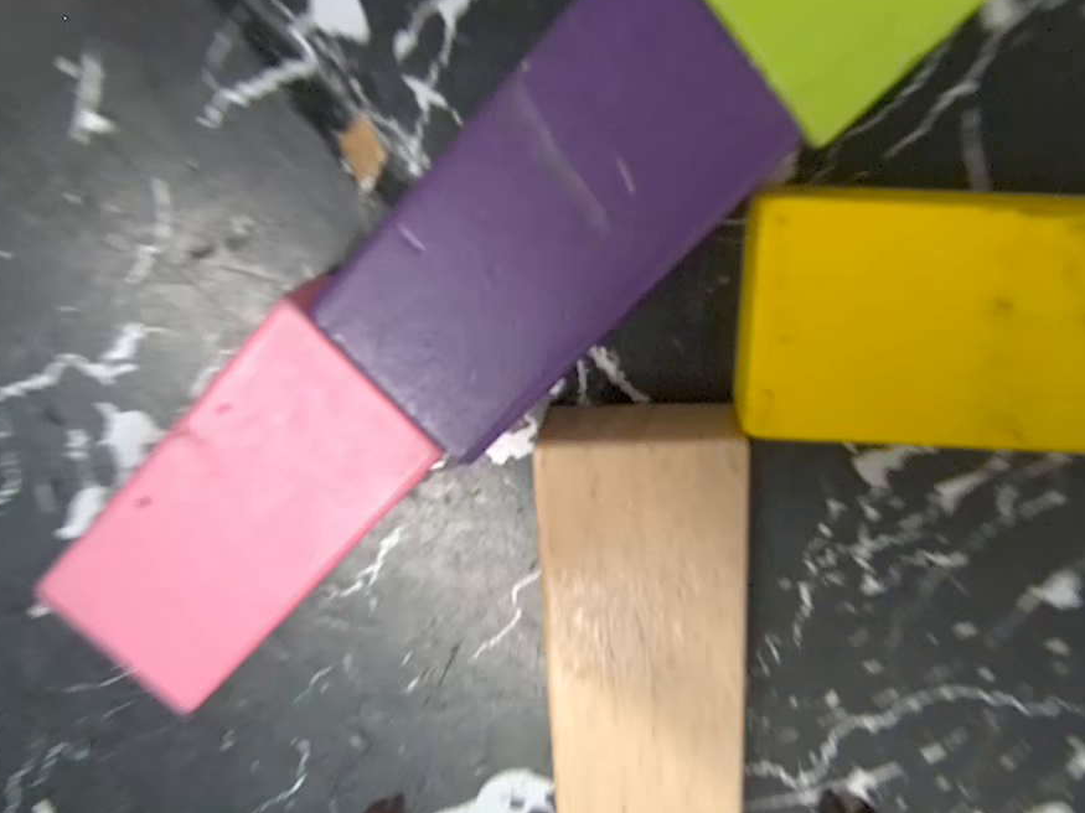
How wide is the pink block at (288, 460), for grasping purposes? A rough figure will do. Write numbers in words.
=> three centimetres
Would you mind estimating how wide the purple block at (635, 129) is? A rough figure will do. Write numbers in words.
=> three centimetres
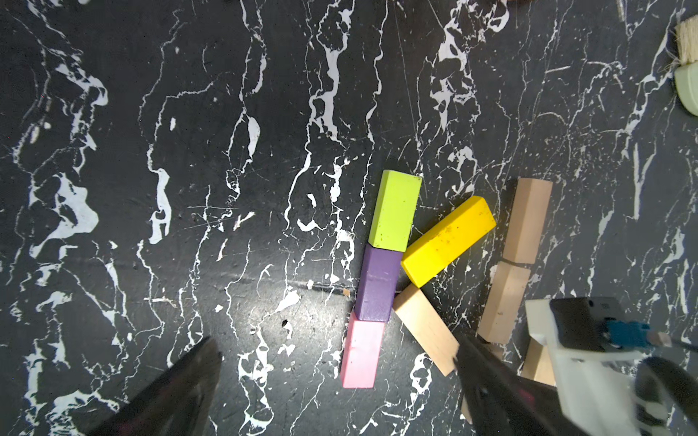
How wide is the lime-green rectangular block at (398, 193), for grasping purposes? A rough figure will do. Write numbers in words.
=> three centimetres
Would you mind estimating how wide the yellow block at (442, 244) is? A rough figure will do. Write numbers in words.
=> three centimetres
